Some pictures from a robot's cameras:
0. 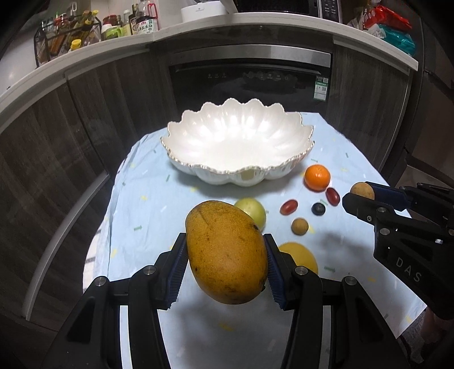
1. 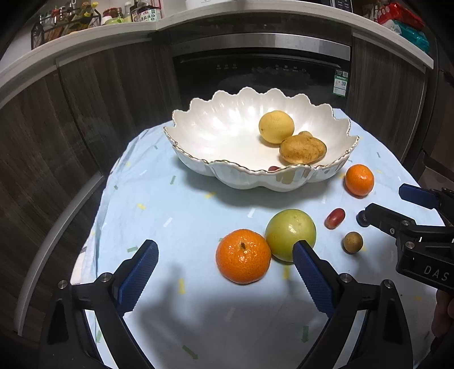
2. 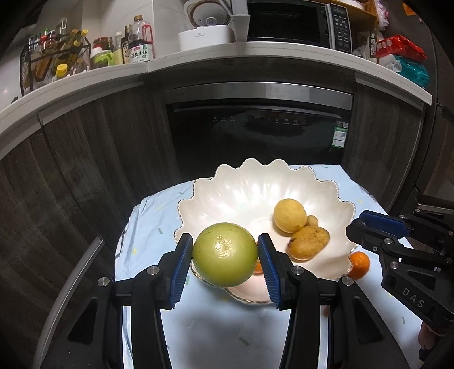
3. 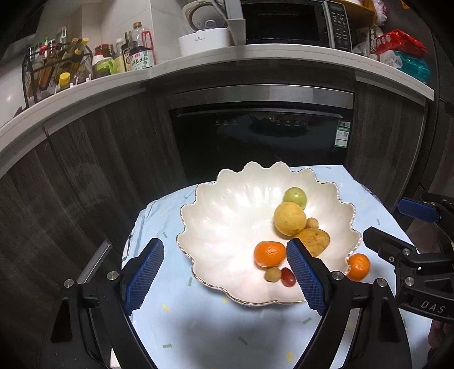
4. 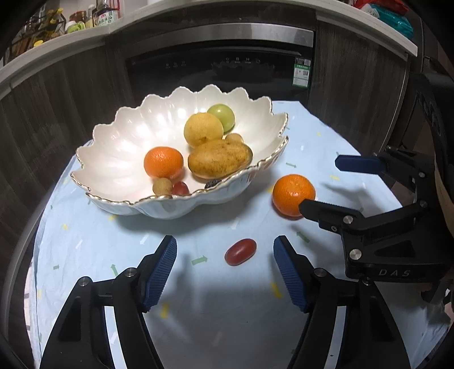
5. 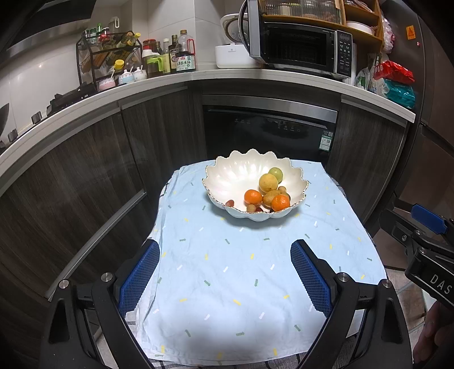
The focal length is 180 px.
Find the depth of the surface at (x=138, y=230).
Looks like 0.643 m.
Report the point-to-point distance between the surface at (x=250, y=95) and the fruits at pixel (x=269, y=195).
My estimate is 0.437 m.
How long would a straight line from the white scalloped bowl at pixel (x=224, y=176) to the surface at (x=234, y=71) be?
I'd say 0.417 m.
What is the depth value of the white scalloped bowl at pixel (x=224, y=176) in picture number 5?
0.525 m.
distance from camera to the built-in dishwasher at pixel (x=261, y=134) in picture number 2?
0.498 m, roughly.
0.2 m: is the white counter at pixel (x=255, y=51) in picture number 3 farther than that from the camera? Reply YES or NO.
YES
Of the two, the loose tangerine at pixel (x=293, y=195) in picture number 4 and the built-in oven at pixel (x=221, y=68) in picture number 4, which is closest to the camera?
The loose tangerine is closest.
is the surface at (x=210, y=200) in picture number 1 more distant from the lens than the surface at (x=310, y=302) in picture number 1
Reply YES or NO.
YES
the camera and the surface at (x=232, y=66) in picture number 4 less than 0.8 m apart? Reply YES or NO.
YES
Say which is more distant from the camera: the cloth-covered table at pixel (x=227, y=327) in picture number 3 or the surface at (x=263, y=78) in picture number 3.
The surface at (x=263, y=78) in picture number 3 is the more distant one.
